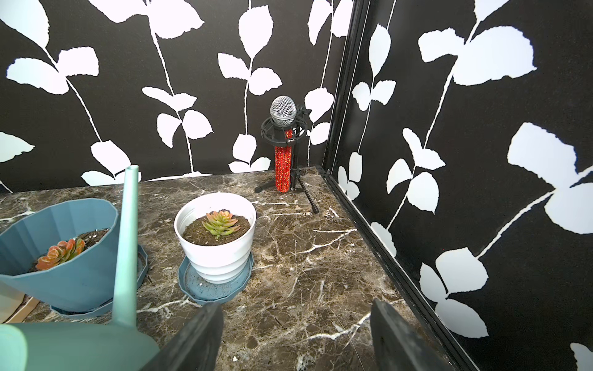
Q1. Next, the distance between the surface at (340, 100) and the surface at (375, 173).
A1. Roughly 25.4 centimetres in a straight line.

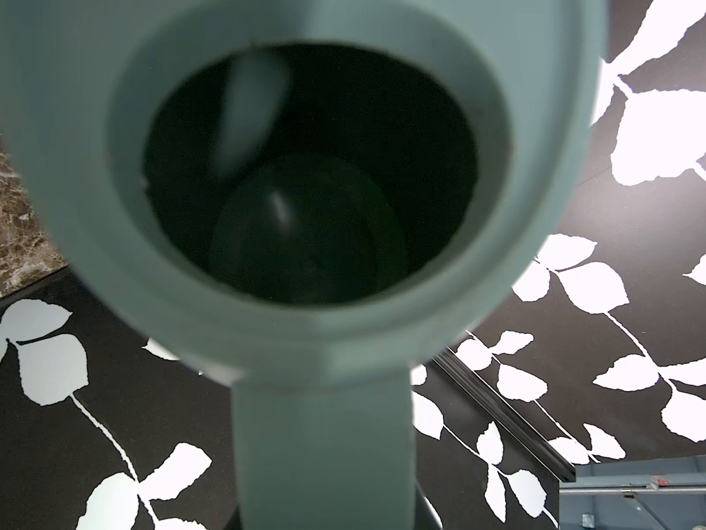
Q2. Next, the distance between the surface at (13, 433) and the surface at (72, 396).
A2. Roughly 6.1 centimetres in a straight line.

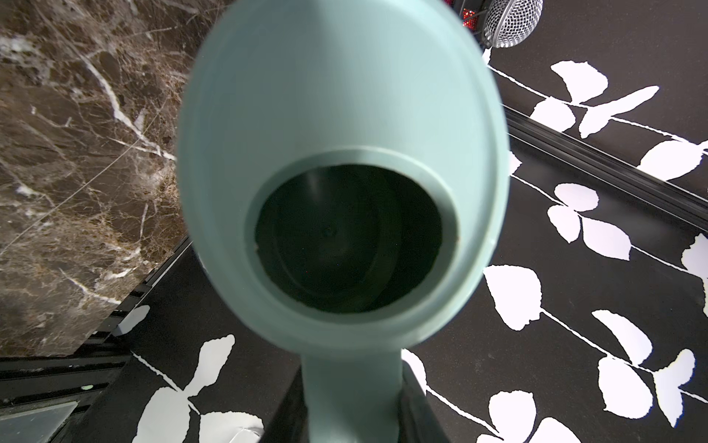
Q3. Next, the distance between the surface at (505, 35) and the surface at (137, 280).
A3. Roughly 50.3 centimetres in a straight line.

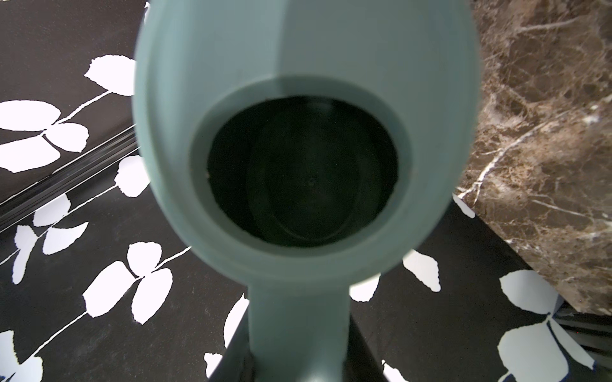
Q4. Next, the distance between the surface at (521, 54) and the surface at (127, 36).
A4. Roughly 55.2 centimetres in a straight line.

